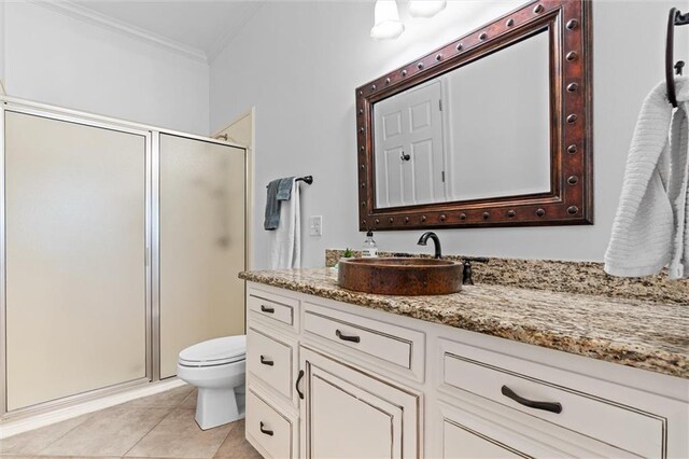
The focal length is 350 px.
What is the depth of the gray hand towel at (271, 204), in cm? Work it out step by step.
Edges: (274, 179), (271, 230)
Actual size ~ 32.7 cm
Size in the image = sqrt((274 - 271)**2 + (230 - 179)**2) = 51 px
Distance from the camera = focal length * actual size / size in the image = 350 * 32.7 / 51 = 224.4 cm
